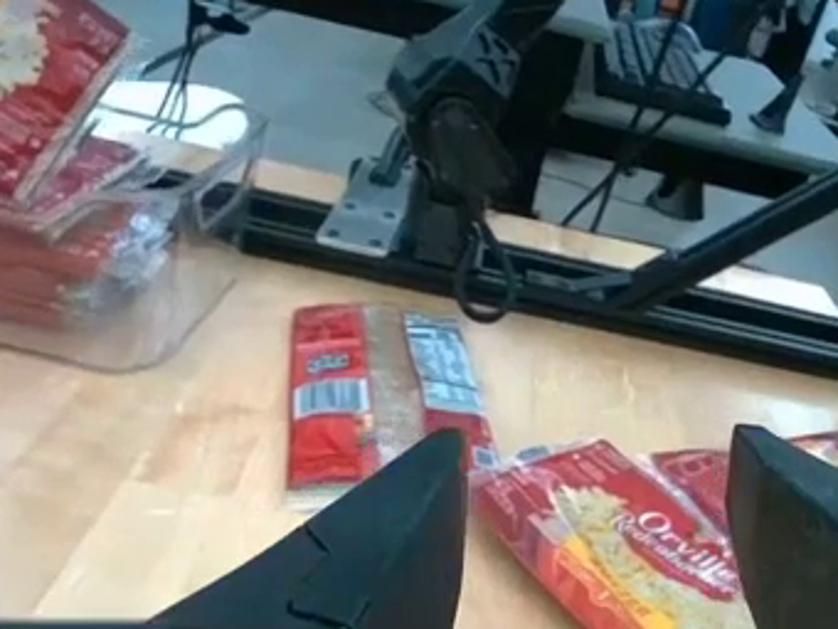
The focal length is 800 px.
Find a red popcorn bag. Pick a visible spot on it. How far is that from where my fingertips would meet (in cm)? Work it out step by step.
Where the fingertips would meet: at (601, 476), depth ≈ 11.0 cm
Red popcorn bag: at (385, 388), depth ≈ 42.9 cm
Forward = object depth - fingertip depth = 42.9 - 11.0 = 31.9 cm
Right of the fingertips ≈ -8.6 cm
Down from the fingertips ≈ 0.9 cm
Distance = √(forward² + right² + down²) = √(31.9² + (-8.6)² + 0.9²) = 33.1 cm
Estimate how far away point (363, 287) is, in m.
0.548
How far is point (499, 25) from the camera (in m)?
0.503
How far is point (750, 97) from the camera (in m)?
1.035
